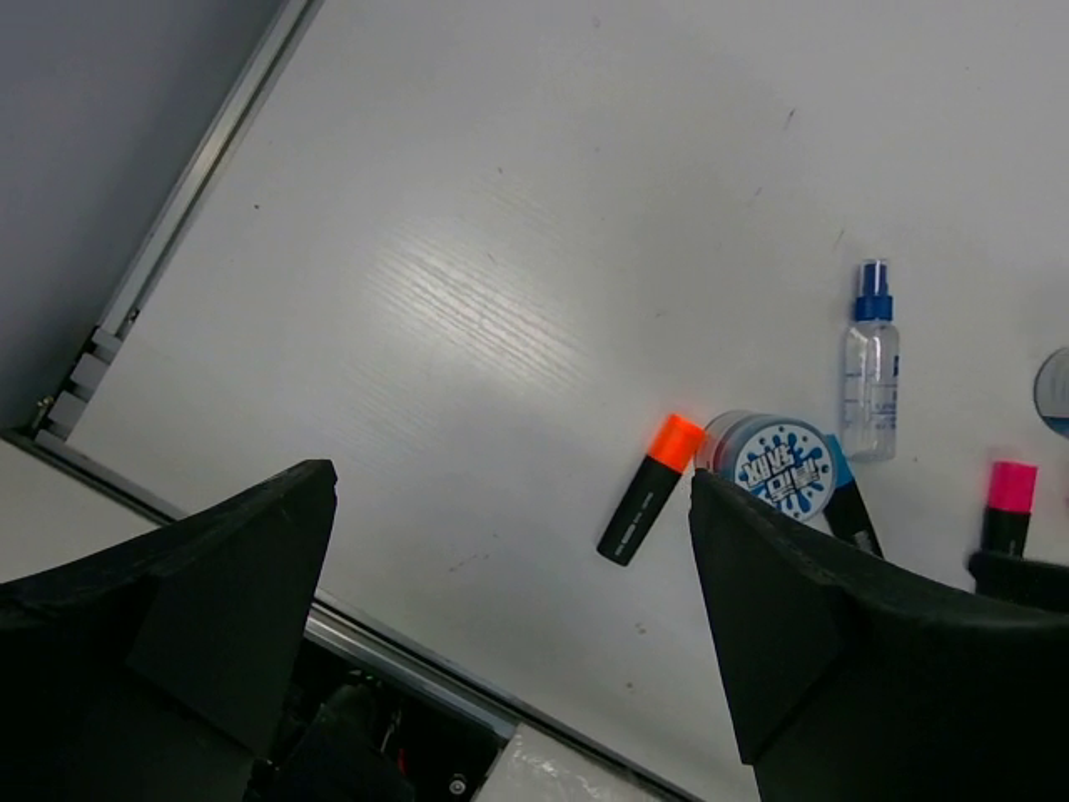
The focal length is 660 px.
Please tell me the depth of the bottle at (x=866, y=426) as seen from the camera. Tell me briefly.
The depth of the bottle at (x=866, y=426) is 0.424 m.
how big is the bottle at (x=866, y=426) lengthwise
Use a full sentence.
The true length of the bottle at (x=866, y=426), not its pixel size, is 0.130 m.
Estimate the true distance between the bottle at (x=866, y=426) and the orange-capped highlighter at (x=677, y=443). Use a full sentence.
Measured point to point, the bottle at (x=866, y=426) and the orange-capped highlighter at (x=677, y=443) are 0.123 m apart.
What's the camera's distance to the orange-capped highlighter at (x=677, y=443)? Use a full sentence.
The distance between the lens and the orange-capped highlighter at (x=677, y=443) is 0.429 m.
